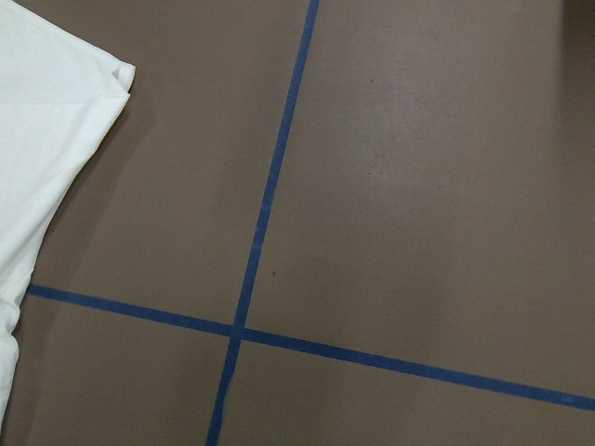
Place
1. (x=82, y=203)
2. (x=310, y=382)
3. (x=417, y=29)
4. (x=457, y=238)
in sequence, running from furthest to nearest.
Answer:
(x=417, y=29), (x=82, y=203), (x=457, y=238), (x=310, y=382)

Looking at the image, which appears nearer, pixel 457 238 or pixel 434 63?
pixel 457 238

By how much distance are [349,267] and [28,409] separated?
30.6 cm

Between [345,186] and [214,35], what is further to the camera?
[214,35]

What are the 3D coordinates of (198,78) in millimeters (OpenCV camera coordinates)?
(-103, -147, 442)

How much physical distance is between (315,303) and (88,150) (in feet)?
0.856

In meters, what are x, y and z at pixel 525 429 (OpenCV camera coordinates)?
(0.185, 0.169, 0.348)

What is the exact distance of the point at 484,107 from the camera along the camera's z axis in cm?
41.8

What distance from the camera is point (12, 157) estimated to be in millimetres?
430

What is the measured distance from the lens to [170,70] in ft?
1.463

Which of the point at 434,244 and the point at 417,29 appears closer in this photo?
the point at 434,244

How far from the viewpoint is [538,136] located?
40.8cm

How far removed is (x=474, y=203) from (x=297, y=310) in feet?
0.621

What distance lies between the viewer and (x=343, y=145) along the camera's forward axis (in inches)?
16.37

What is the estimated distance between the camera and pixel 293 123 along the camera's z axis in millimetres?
424

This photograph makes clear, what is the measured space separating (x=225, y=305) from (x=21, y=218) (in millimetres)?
211

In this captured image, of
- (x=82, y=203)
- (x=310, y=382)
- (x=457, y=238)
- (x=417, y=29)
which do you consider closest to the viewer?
(x=310, y=382)

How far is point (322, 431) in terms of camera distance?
0.355m

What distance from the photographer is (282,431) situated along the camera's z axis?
35.7 centimetres

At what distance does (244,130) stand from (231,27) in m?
0.121

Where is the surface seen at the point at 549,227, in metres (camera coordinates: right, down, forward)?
(0.226, 0.005, 0.387)

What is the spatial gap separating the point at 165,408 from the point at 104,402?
5.4cm

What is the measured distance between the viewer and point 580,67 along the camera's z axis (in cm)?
42.3
